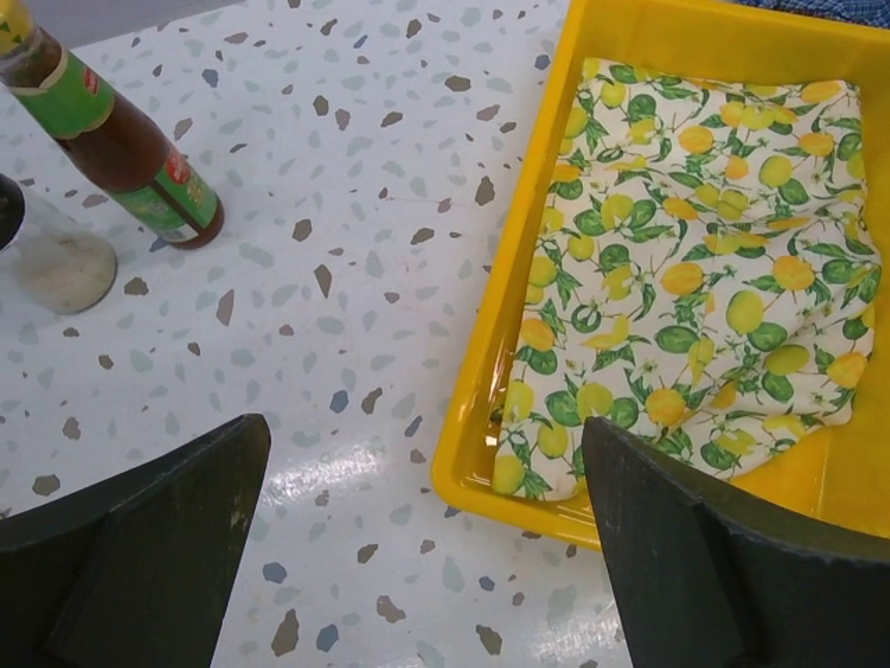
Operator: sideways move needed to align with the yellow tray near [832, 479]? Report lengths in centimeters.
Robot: right: 24.0cm
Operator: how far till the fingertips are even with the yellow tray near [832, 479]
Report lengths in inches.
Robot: about 2.8in
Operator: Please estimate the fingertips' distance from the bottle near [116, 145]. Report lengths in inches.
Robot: about 10.8in
